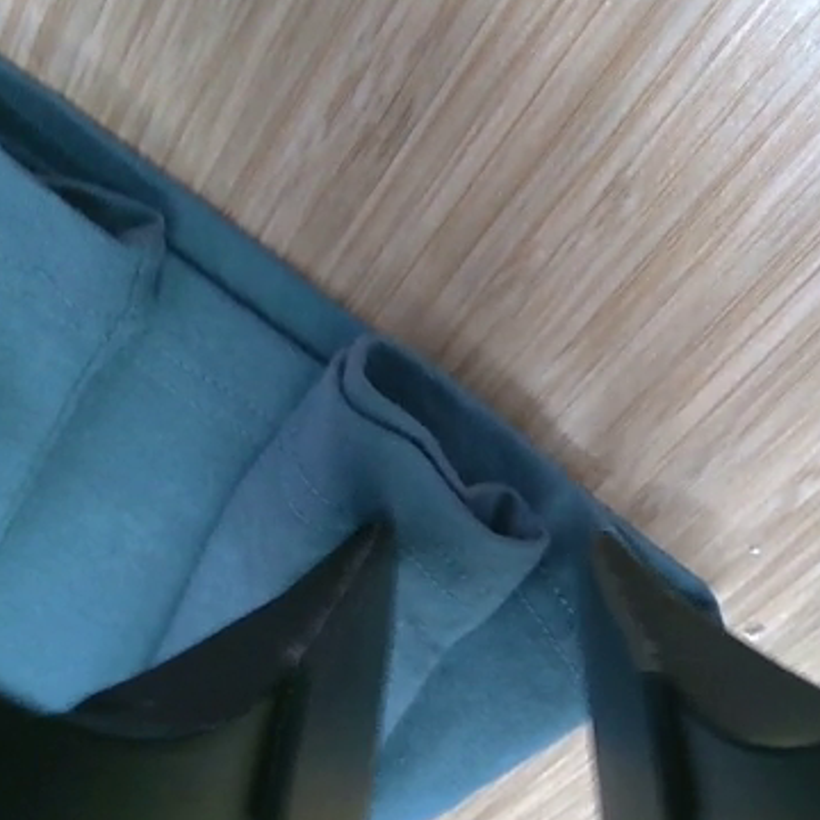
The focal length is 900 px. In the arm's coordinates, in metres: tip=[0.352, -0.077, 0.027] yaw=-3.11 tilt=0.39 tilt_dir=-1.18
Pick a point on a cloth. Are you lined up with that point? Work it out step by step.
Cloth: at (71, 427)
Going straight down, the gripper lands at: (481, 549)
Gap right in the picture ≈ -0.076 m
Gap up in the picture ≈ 0.012 m
Picture right, in the arm's axes = (cos(yaw), sin(yaw)) = (cos(-3.11), sin(-3.11)) = (-1.000, -0.032)
Picture up, in the arm's axes = (-sin(yaw), cos(yaw)) = (0.032, -1.000)
Move = gap right × picture right + gap up × picture up = -0.076 × (-1.000, -0.032) + 0.012 × (0.032, -1.000) = (0.076, -0.010) m
Goal = tip + move = (0.352, -0.077) + (0.076, -0.010) = (0.428, -0.087) m
Length of the move = √(0.076² + (-0.010)²) = 0.077 m
Lined up (within 0.02 m)? 0.077 ≥ 0.02, so no
